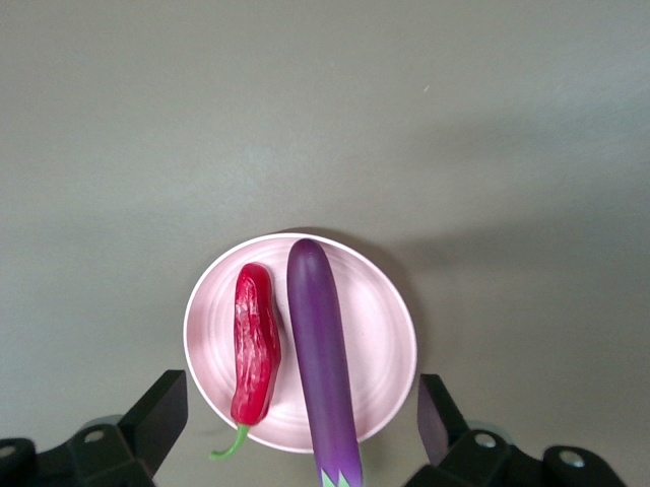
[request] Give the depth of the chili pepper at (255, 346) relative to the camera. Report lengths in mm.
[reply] 316 millimeters
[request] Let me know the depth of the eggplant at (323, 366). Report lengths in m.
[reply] 0.302 meters
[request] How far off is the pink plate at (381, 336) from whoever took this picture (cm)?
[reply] 33.3 centimeters
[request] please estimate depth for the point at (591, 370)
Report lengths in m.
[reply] 0.321 meters
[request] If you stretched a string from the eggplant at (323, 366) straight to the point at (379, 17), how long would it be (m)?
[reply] 0.267 meters
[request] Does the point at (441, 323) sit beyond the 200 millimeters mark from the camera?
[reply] yes
